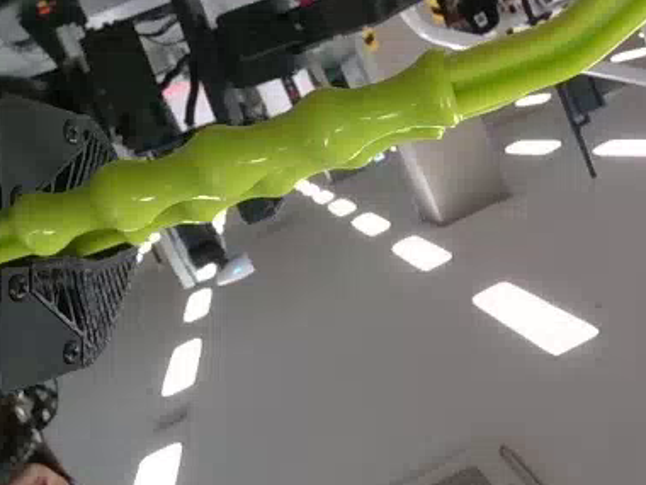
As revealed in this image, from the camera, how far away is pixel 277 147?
119mm

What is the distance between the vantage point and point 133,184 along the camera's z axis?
0.408ft

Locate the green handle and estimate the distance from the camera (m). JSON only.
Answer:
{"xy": [328, 130], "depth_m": 0.117}

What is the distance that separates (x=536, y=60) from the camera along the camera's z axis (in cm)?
11.8

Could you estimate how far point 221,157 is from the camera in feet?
0.39

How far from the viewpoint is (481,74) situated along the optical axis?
0.389ft

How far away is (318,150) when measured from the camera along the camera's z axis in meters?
0.12
